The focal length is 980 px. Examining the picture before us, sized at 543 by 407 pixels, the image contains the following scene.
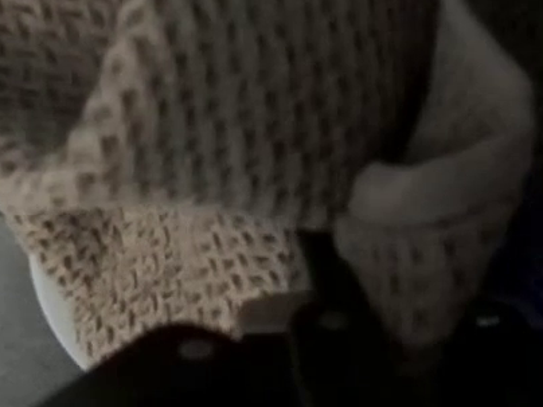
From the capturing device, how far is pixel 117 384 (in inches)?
4.41

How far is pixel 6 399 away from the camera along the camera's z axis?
0.454 metres

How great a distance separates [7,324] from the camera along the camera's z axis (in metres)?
0.425

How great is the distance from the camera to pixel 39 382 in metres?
0.449

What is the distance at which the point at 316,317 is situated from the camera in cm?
12.3

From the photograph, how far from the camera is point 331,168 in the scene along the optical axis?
0.142 m

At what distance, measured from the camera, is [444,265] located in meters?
0.134

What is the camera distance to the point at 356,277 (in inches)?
5.31
